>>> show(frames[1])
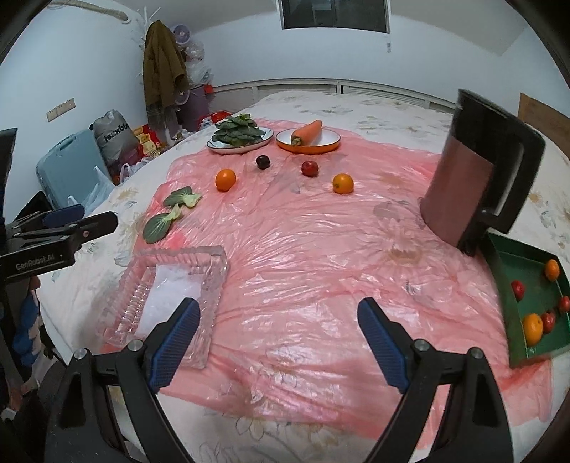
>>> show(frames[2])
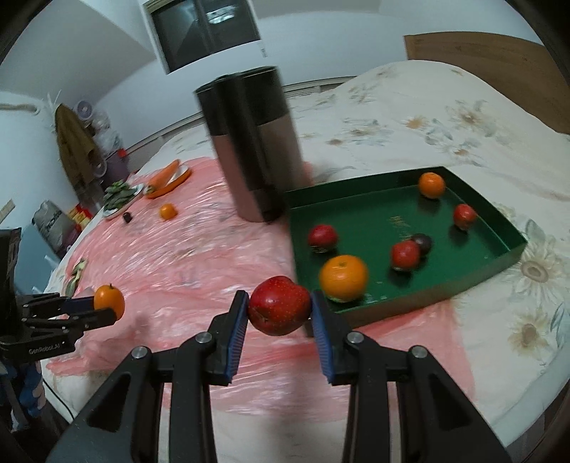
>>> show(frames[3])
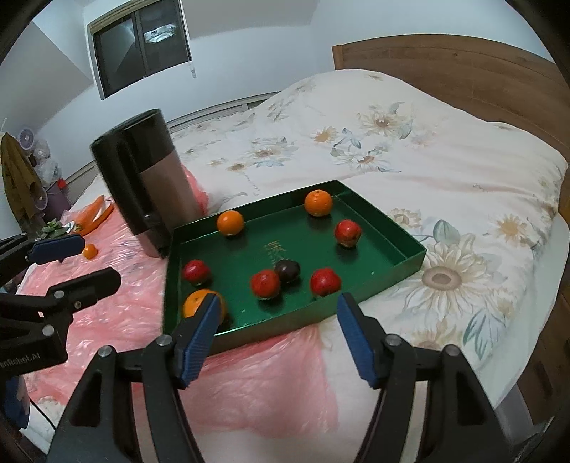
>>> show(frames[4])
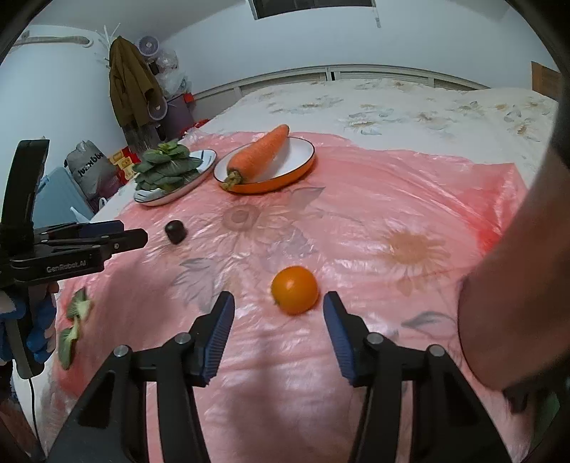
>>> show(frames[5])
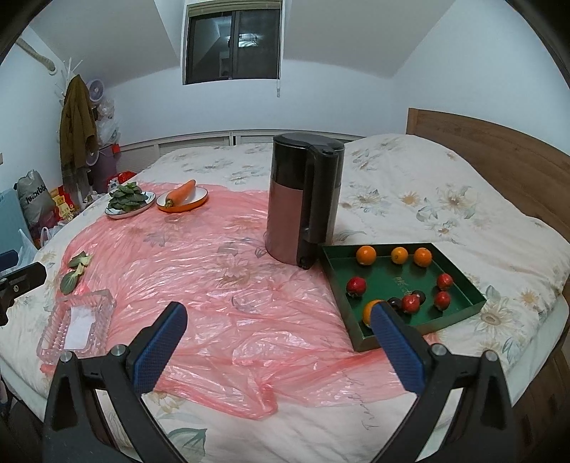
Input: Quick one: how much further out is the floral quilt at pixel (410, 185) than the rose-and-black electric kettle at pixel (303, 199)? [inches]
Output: by 15 inches
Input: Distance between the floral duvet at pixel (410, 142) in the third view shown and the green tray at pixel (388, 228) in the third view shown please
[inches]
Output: Around 14 inches, point to point.
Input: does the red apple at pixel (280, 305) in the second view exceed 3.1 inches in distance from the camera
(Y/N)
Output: Y
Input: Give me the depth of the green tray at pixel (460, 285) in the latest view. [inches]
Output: The green tray at pixel (460, 285) in the latest view sits about 13 inches away.
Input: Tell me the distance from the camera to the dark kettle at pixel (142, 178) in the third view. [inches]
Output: I'd estimate 10 inches.
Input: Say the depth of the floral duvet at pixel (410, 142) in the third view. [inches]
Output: It's about 18 inches away.
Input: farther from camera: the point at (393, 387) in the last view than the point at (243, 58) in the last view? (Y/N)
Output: N
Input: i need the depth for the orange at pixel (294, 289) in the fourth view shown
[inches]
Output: 6 inches, roughly.
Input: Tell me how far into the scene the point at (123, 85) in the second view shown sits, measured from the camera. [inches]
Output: 54 inches, roughly.
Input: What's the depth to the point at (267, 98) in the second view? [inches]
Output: Estimated at 10 inches.
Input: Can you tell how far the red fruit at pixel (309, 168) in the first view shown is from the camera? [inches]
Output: It's 16 inches away.
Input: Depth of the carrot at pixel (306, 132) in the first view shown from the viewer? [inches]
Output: The camera is 20 inches from the carrot at pixel (306, 132) in the first view shown.
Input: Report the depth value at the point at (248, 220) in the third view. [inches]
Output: I'd estimate 14 inches.
